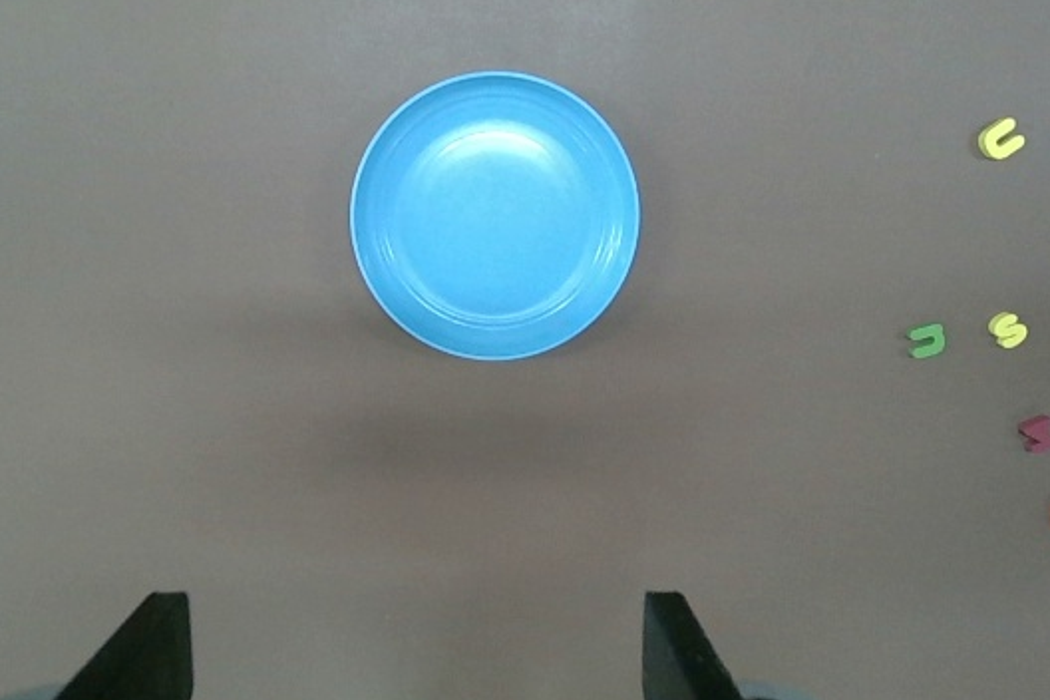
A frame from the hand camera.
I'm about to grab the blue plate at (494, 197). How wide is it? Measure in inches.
Edge to edge, the blue plate at (494, 197) spans 7.7 in.
